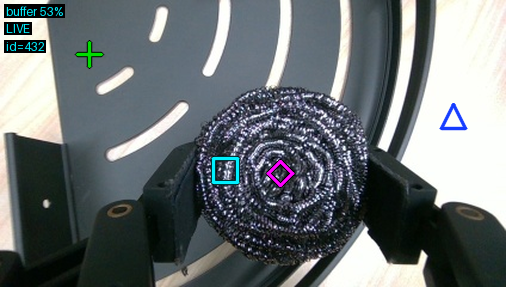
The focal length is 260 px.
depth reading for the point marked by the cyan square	3 inches.
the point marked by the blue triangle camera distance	7 inches.
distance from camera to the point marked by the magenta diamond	3 inches.
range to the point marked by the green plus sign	6 inches.
